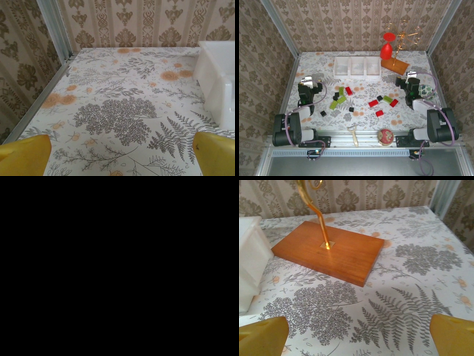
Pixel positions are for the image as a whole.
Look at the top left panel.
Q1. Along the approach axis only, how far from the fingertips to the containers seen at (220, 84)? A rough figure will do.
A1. 0.12 meters

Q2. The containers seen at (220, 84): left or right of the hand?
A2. right

